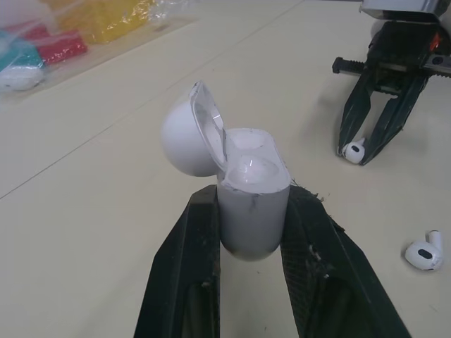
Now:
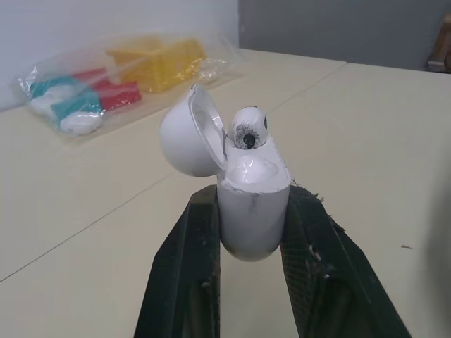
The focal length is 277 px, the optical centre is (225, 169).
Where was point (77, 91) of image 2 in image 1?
[9, 42]
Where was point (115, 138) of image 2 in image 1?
[60, 91]
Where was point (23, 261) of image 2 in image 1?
out of view
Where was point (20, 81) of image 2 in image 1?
out of view
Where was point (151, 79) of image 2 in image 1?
[94, 25]
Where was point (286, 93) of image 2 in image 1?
[240, 34]
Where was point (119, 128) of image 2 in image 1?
[64, 80]
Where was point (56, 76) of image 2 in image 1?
out of view
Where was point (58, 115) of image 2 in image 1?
out of view
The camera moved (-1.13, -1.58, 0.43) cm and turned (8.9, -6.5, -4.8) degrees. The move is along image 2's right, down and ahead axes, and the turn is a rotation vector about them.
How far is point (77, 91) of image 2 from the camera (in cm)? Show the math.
In image 1: (9, 42)
Lens distortion: small
With the camera's turn undone = (9, 42) rotated by (-8.9, 6.5, 4.8) degrees = (74, 84)
Parallax in y = 84 - 91 = -7 px, too small to triangulate
Estimated depth ~ 46.6 cm
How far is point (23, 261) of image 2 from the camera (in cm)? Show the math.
In image 1: out of view, so can't triangulate
Estimated depth ~ 22.4 cm
